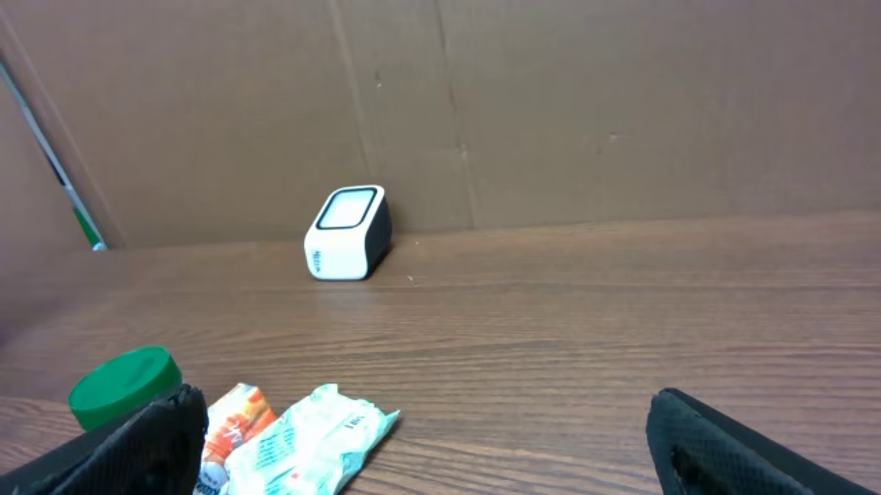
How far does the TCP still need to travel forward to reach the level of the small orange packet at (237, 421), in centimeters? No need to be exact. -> For the fingertips to be even with the small orange packet at (237, 421), the arm must advance 16 cm.
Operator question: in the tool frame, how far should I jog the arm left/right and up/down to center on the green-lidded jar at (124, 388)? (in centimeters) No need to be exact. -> To line the gripper up with the green-lidded jar at (124, 388) in its own frame, it should move 22 cm to the left and 15 cm down.
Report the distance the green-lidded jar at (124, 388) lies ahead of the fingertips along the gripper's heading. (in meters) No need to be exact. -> The approach-axis offset between the TCP and the green-lidded jar at (124, 388) is 0.16 m.
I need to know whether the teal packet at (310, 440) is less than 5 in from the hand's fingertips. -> No.
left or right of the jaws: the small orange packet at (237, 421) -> Relative to the gripper, the small orange packet at (237, 421) is on the left.
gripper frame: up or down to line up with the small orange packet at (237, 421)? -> For pointing at the small orange packet at (237, 421), the required vertical shift in the gripper frame is down.
